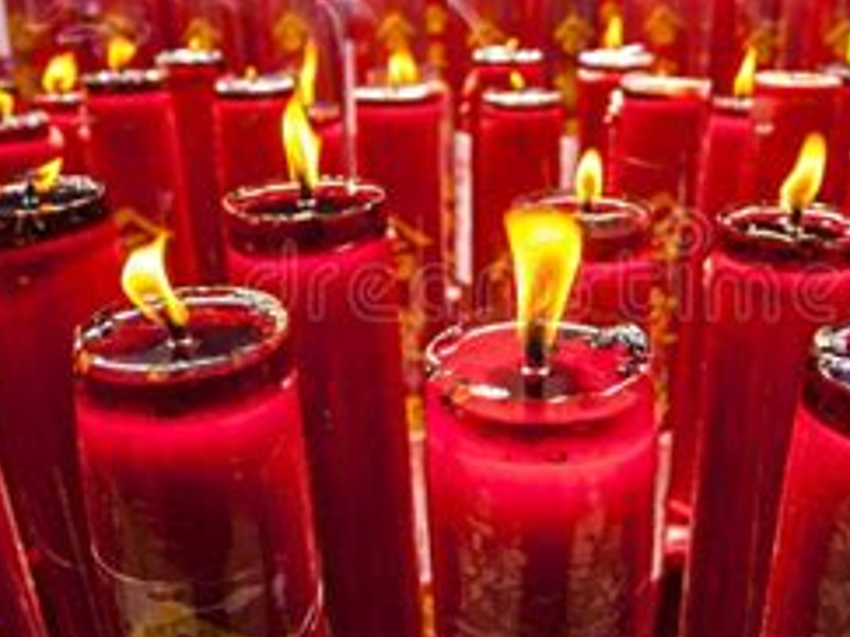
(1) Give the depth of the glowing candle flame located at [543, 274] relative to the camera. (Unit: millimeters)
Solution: 378
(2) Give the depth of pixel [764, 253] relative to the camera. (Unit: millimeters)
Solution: 503
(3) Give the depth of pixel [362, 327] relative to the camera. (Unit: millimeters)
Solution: 501
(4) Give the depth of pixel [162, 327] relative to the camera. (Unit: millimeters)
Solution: 387
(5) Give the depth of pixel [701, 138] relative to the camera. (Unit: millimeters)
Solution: 802
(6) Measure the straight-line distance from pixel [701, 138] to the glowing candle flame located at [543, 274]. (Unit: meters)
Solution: 0.45
